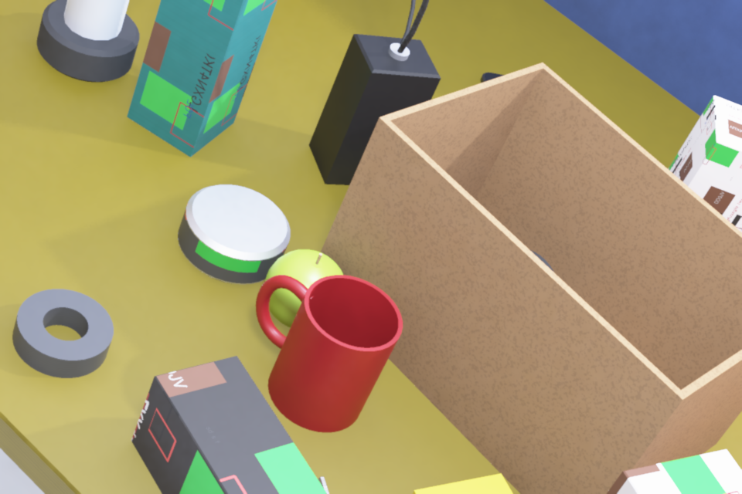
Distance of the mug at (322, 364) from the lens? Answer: The mug at (322, 364) sits about 100.2 cm away.
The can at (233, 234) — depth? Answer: I'd say 111.6 cm.
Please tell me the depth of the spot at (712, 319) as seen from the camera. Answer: Roughly 114.2 cm from the viewpoint.
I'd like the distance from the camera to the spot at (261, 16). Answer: About 117.8 cm from the camera.
